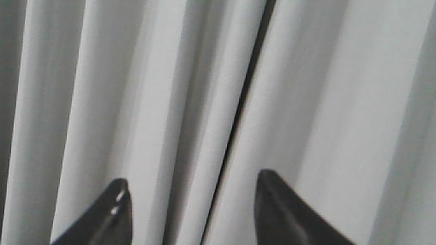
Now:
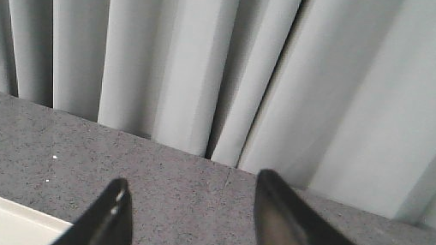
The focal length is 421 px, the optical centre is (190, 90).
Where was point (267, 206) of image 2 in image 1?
on the gripper
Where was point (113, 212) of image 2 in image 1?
on the gripper
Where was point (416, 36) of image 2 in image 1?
[322, 168]
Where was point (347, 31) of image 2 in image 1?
[267, 166]
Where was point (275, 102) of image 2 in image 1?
[215, 234]
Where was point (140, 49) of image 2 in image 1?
[91, 192]
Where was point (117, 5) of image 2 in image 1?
[71, 154]
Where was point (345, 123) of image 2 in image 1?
out of view
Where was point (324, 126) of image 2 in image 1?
out of view
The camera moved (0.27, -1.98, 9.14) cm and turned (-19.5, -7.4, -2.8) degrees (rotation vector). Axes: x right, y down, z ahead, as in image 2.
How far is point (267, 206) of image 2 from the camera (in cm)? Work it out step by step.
In image 1: it moves with the camera, so can't triangulate
Depth ≈ 9.8 cm
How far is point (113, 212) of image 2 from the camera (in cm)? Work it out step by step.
In image 1: it moves with the camera, so can't triangulate
Depth ≈ 9.2 cm
